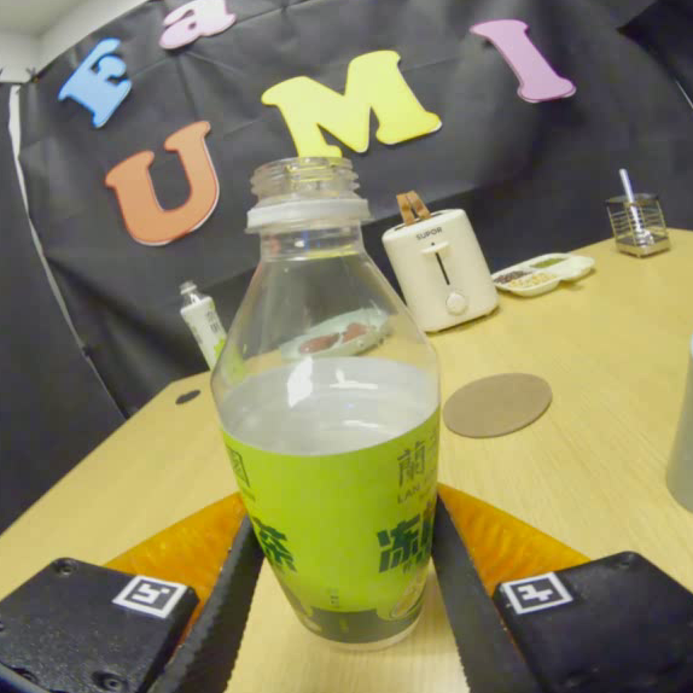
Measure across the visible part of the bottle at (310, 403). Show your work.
Physical size ≈ 5.5 cm
Edges: (215, 403), (438, 403)
Size in the image = 438 − 215 = 223 px
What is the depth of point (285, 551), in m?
0.090
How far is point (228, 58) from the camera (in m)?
0.670
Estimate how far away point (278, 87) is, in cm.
69.3
